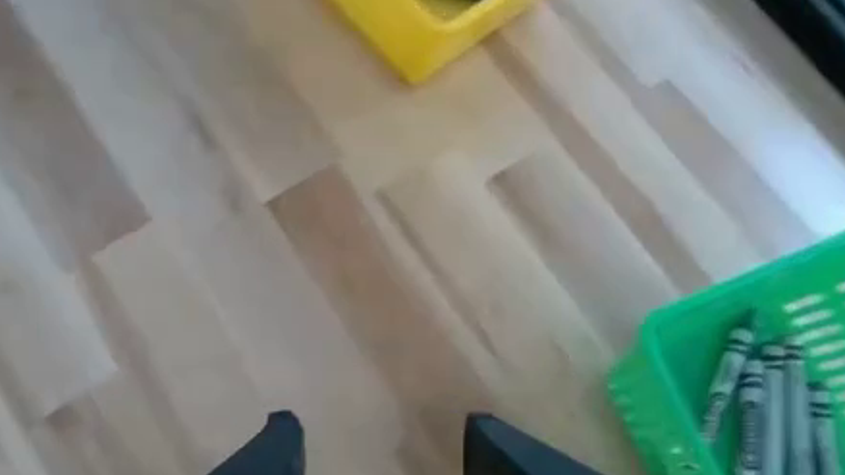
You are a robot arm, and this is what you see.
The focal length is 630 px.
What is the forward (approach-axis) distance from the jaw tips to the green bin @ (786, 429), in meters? 0.135
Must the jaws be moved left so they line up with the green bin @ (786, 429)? nope
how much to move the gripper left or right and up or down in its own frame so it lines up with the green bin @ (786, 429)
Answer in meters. 0.179 right, then 0.074 down
